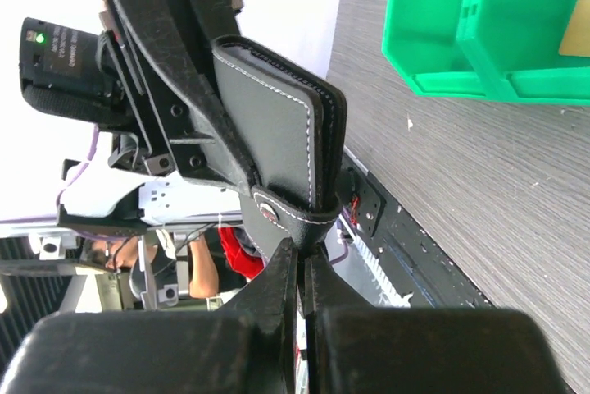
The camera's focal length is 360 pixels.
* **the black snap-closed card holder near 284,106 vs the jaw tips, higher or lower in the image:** higher
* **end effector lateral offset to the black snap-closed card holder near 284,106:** 0.5 centimeters left
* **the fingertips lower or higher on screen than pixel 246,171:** lower
